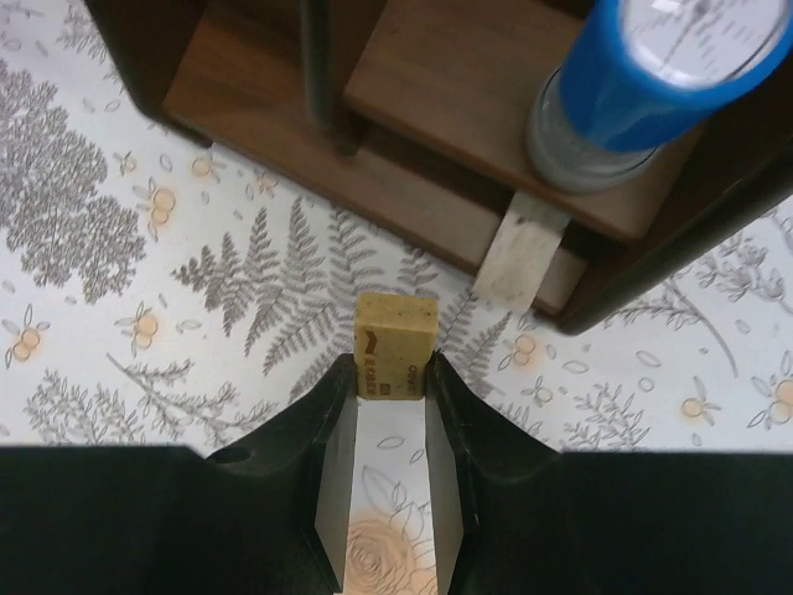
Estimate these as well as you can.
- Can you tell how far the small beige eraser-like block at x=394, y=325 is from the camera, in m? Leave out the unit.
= 0.125
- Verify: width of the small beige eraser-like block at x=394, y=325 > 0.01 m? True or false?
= True
